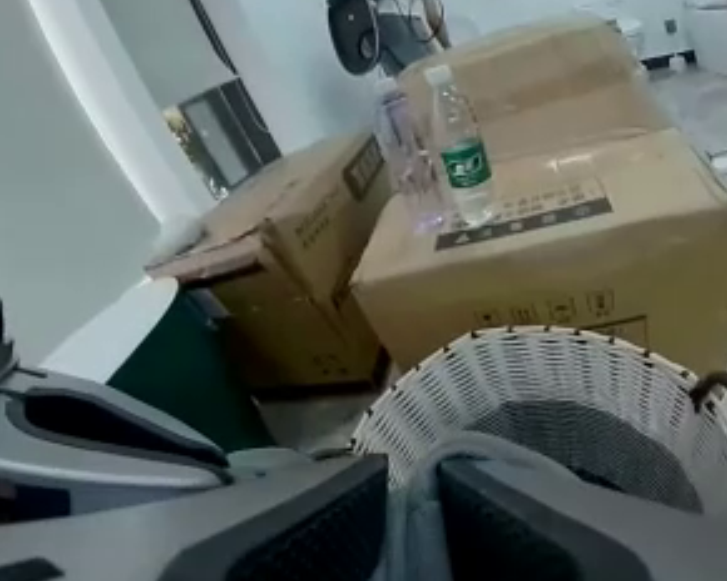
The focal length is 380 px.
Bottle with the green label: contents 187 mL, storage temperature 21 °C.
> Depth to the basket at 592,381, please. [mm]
388
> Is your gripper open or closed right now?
Nearly closed, on grey fabric
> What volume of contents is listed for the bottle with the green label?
187 mL
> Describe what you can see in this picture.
Two plastic bottles stand on a cardboard box among other cardboard boxes, with a white woven basket in front and gripper jaws holding grey fabric at the bottom edge.
